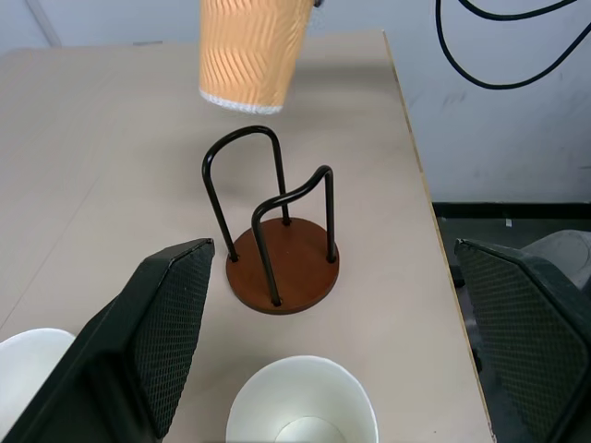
the holder @ column 282, row 268 camera range ... 314 millimeters.
nearer item, the spot at column 391, row 324 vs the spot at column 367, row 151 ... The spot at column 391, row 324.
more distant: the spot at column 359, row 298 or the spot at column 236, row 38 ... The spot at column 359, row 298.
the spot at column 376, row 341 observed depth ... 276 millimeters.
the spot at column 310, row 369 distance from viewpoint ... 195 millimeters.
depth at the spot at column 285, row 426 ... 236 millimeters.
line length the spot at column 391, row 324 to the holder @ column 282, row 268 ... 101 millimeters.
d(the spot at column 236, row 38, the spot at column 376, row 341) ... 230 millimeters.
